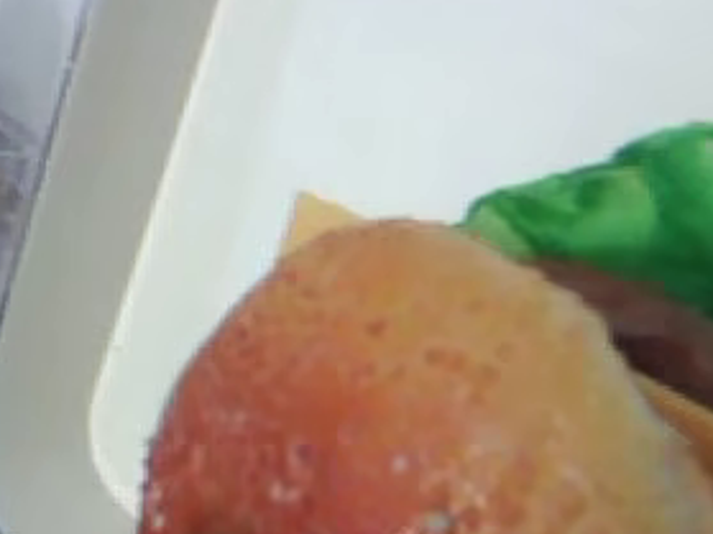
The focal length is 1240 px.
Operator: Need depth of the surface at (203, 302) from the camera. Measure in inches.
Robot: 10.6 in, roughly.
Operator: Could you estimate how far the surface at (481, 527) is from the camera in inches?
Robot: The surface at (481, 527) sits about 4.0 in away.
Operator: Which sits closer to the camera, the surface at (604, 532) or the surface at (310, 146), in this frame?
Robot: That would be the surface at (604, 532).
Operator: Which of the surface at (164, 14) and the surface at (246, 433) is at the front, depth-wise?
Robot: That's the surface at (246, 433).
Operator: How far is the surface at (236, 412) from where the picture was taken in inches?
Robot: The surface at (236, 412) sits about 4.6 in away.
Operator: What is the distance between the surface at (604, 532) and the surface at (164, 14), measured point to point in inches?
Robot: Around 7.2 in, point to point.
